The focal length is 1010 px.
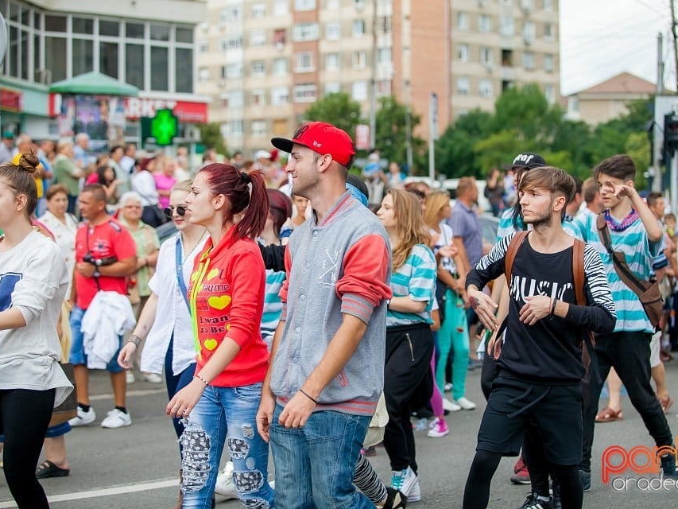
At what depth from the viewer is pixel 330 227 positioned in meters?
4.18

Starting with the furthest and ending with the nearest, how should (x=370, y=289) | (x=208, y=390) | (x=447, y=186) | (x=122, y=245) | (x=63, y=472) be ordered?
(x=447, y=186) → (x=122, y=245) → (x=63, y=472) → (x=208, y=390) → (x=370, y=289)

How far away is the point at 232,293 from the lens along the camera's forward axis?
4690mm

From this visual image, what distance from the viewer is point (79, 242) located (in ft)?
30.5

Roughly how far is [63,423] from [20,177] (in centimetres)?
223

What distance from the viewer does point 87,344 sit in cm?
910

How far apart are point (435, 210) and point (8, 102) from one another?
25.0m

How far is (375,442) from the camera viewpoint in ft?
17.7

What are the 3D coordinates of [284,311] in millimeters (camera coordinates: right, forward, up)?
(-239, 4402, -247)

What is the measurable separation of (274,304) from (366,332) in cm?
247

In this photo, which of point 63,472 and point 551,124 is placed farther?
point 551,124

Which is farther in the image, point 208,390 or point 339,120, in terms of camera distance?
point 339,120

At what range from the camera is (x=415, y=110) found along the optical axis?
258 ft

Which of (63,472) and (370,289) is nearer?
(370,289)

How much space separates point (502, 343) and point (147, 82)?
3715 cm

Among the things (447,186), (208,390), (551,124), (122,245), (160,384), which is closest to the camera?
(208,390)

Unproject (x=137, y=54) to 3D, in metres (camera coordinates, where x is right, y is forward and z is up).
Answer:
(-7.97, 39.98, 7.89)

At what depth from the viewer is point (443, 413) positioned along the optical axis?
28.4 feet

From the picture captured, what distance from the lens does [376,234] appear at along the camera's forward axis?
4.15 m

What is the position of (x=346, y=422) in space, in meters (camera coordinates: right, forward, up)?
(0.03, 4.13, -0.69)

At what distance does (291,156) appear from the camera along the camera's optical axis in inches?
169

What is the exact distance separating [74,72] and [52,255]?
3500cm

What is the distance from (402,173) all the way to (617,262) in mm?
19404
